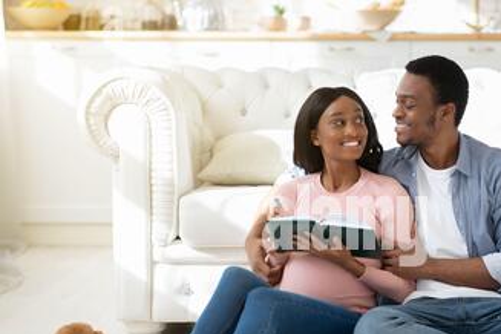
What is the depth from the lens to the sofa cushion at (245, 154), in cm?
425.8
